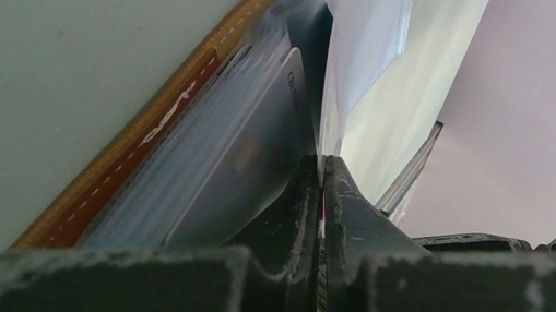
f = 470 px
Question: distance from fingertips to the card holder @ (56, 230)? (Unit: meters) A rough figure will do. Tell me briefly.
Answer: roughly 0.08 m

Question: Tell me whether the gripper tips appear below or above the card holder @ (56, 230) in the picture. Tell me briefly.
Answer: The gripper tips appear above the card holder @ (56, 230) in the picture.

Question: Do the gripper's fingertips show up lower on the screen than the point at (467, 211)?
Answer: no

